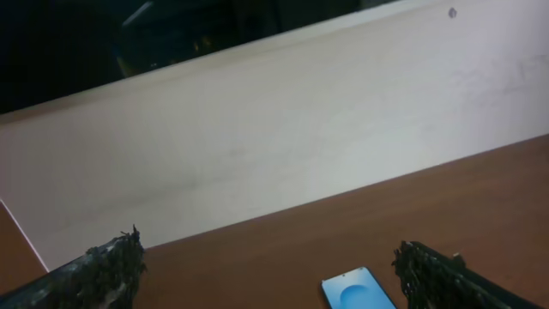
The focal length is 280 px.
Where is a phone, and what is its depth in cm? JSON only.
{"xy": [353, 291], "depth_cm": 38.5}
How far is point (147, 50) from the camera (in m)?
0.589
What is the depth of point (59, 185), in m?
0.629
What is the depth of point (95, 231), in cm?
66.2
